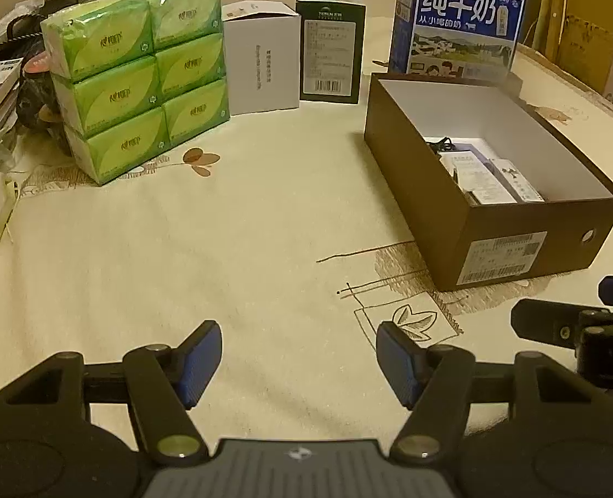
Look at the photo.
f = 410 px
In this image, which is closer: the point at x=408, y=185 or the point at x=58, y=487?
=> point at x=58, y=487
How far is the point at x=54, y=456 from me, looking through this camera, in cm? Digits only.
=> 5.2
does the point at x=498, y=332 sit closer to the lens than the point at x=557, y=407 does
True or false?
=> false
Could you estimate how far the point at x=281, y=23 is from the camera, in cm? Digits only.
=> 61.0
please estimate depth for the point at x=329, y=452
Measure in cm. Digits only.
=> 6.1
Tell me the distance between the point at x=58, y=487 and the point at x=498, y=332. Measure in cm. Digits only.
=> 42.0
